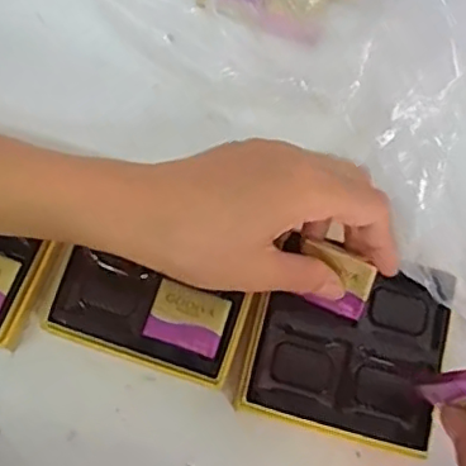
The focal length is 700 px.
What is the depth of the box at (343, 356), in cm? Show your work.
Endpoints: (254, 323), (441, 367)
Physical span ≈ 10.1 cm
Apparent span = √((441 - 254)² + (367 - 323)²) = 192 px
Depth = focal length × physical span / apparent span = 700 × 10.1 / 192 = 36.8 cm
